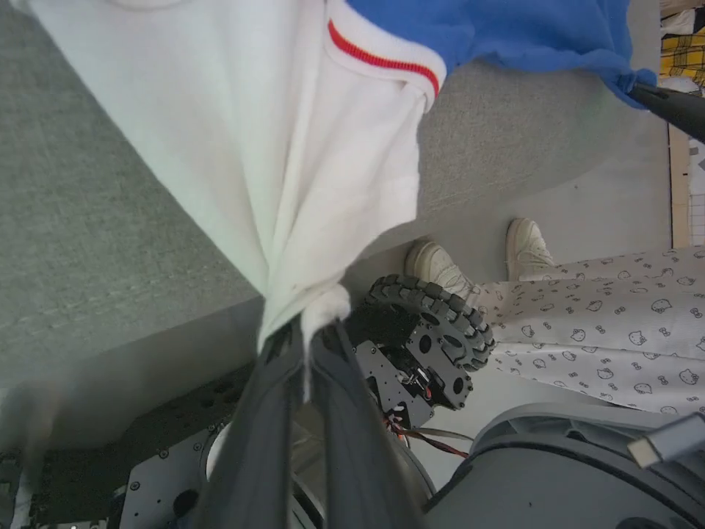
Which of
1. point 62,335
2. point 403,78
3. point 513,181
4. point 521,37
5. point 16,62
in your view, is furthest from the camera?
point 513,181

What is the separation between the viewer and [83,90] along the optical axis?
0.295 ft

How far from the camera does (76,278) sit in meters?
0.104

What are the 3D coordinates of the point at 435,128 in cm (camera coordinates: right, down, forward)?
(4.1, -6.9, 18.7)

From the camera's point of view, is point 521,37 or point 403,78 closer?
point 403,78

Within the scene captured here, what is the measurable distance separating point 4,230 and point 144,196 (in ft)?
0.121

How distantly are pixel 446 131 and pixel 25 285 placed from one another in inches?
7.44

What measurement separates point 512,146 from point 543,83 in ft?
0.157

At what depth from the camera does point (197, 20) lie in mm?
96

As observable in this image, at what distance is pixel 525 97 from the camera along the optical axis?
23.6 cm

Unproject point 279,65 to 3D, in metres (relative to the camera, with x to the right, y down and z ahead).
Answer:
(-0.022, -0.059, 0.104)

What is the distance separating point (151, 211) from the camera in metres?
0.111

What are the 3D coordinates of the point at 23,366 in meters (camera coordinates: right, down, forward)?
(-0.102, 0.032, 0.103)

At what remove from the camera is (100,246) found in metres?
0.105

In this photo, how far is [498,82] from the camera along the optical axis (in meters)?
0.211

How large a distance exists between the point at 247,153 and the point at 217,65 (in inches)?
1.04

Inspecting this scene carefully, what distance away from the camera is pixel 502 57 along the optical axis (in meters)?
0.196

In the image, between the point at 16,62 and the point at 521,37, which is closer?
the point at 16,62

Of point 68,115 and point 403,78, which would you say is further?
point 403,78

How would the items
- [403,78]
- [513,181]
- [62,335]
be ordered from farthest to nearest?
[513,181] → [403,78] → [62,335]

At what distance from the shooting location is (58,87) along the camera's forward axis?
8.6 cm

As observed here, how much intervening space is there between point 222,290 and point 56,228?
0.194 ft

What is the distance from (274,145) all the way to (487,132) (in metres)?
0.160
